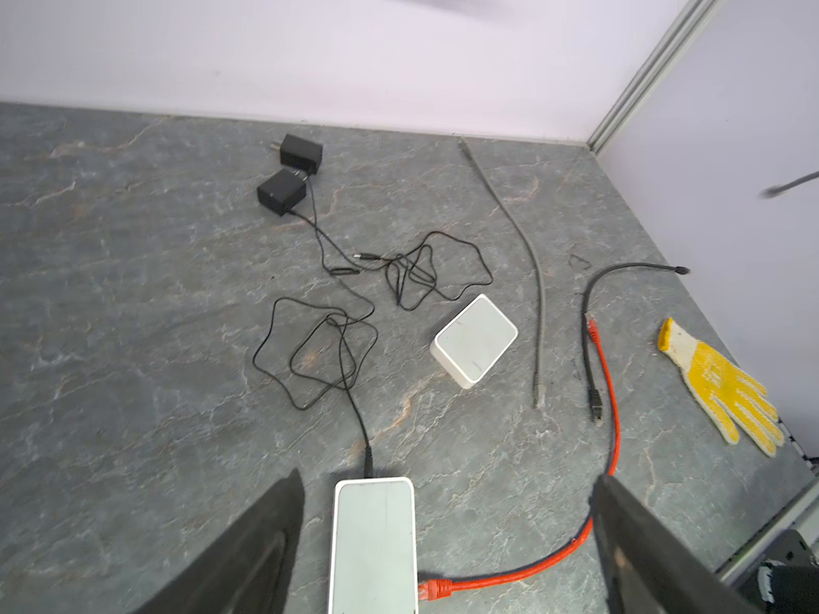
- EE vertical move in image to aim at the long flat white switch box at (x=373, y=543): Down
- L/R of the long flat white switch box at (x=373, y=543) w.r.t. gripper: Left
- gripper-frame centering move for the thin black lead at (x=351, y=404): Left by 3.4 inches; down by 6.3 inches
